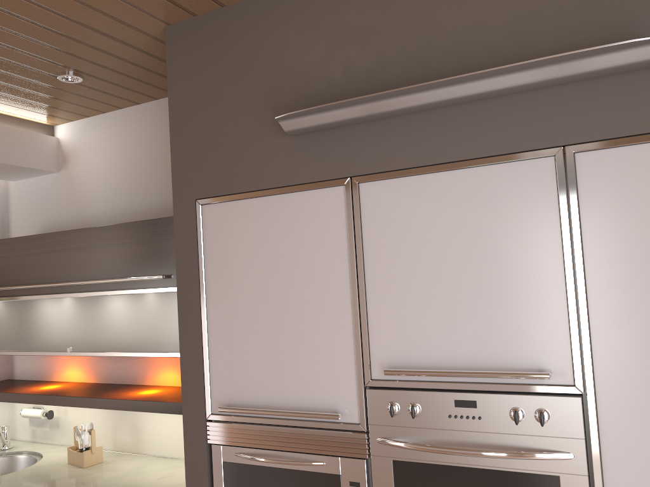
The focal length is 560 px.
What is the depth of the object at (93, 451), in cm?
278.8
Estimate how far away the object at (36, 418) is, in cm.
311.8
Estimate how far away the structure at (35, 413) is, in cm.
313.6
